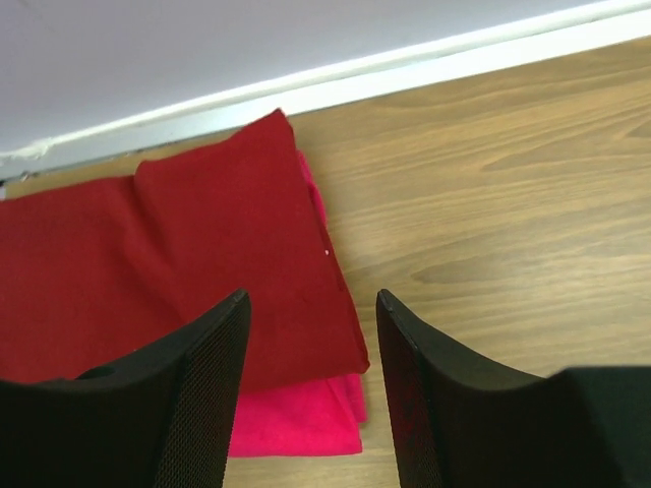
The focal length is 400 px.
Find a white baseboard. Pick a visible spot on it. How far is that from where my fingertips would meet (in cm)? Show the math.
Where the fingertips would meet: pixel (311, 299), depth: about 14.9 cm
White baseboard: pixel (608, 22), depth: about 28.1 cm
Forward = object depth - fingertip depth = 28.1 - 14.9 = 13.2 cm
Right of the fingertips: about 20.6 cm
Down from the fingertips: about -18.0 cm
Straight-line distance = sqrt(forward^2 + right^2 + down^2) = sqrt(13.2^2 + 20.6^2 + (-18.0)^2) = 30.4 cm
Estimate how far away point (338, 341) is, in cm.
24.7
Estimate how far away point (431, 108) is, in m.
0.298
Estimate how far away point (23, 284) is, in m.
0.283
